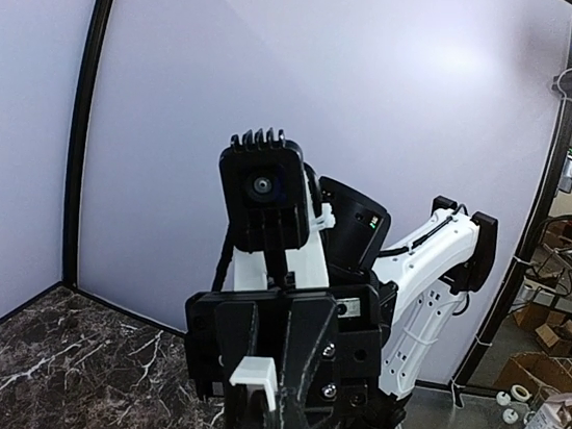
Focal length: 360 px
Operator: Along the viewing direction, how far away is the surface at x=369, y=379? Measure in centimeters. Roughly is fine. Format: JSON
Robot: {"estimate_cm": 17}
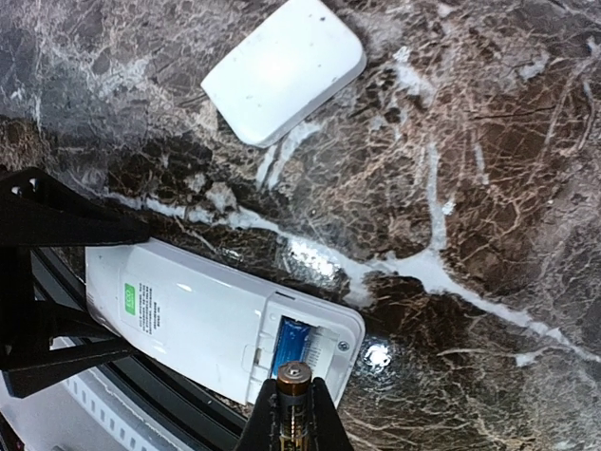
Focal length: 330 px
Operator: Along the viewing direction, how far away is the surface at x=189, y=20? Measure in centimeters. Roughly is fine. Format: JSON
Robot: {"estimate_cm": 12}
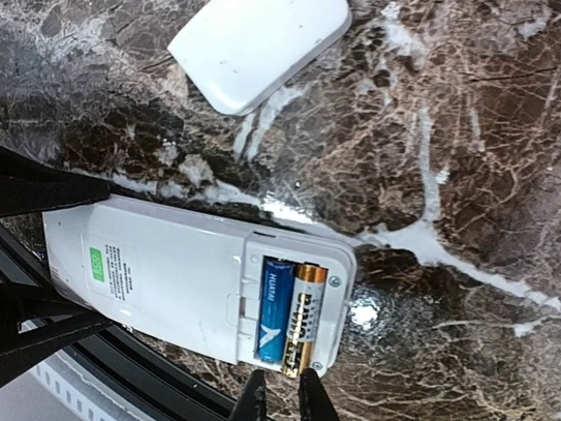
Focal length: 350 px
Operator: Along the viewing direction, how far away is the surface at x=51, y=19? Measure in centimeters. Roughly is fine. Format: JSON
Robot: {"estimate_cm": 13}
